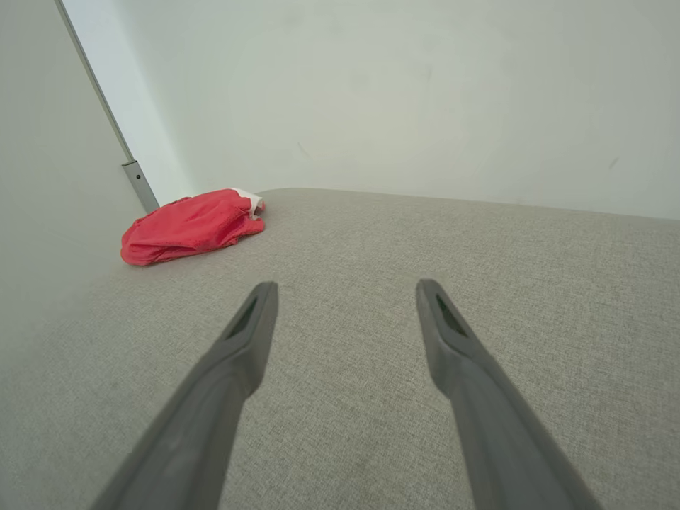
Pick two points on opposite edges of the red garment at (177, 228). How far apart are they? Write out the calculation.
Physical span ≈ 16.1 cm
Opposite edges: (122, 241), (249, 212)
Apparent span = sqrt((249 - 122)^2 + (241 - 212)^2) = 130 px
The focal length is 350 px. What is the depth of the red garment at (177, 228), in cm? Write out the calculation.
Distance = focal length * physical span / apparent span = 350 * 16.1 / 130 = 43.3 cm
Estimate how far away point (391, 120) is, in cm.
62.0
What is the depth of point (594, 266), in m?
0.259
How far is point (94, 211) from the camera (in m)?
0.970
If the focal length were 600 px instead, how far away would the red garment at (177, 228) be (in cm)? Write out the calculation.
Distance = focal length * physical span / apparent span = 600 * 16.1 / 130 = 74.3 cm
